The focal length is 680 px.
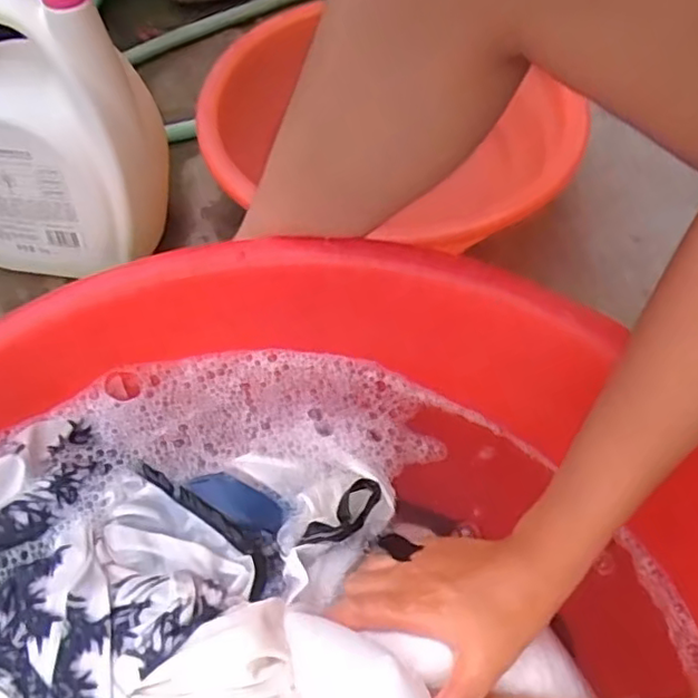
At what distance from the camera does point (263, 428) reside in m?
0.477

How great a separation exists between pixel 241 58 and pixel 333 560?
51.1 centimetres

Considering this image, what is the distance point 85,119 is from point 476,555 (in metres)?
0.473

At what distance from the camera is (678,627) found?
42.3 cm

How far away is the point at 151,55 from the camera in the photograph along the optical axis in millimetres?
896

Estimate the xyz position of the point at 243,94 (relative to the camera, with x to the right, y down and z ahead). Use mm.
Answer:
(-107, -254, 685)

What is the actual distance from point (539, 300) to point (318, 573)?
0.719 feet

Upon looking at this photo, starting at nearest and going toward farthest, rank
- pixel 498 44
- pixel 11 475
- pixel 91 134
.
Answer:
pixel 498 44 < pixel 11 475 < pixel 91 134

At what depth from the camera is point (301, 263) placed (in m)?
0.466

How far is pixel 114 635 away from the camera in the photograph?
13.78 inches

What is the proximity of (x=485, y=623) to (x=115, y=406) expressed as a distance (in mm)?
280

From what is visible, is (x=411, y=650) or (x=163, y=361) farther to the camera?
(x=163, y=361)

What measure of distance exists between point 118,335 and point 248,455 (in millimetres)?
122

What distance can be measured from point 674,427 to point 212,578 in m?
0.261

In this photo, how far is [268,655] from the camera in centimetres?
34.6

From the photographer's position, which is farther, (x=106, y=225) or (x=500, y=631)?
(x=106, y=225)

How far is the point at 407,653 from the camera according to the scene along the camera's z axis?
15.36 inches

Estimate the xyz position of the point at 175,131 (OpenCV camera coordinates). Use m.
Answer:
(-0.210, -0.262, 0.816)

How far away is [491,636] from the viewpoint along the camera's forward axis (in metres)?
0.373

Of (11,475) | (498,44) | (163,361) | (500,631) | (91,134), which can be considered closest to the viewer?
(498,44)

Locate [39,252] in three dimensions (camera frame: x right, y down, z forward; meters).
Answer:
(-0.312, -0.097, 0.666)

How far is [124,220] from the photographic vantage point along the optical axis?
2.171 feet

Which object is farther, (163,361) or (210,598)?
(163,361)
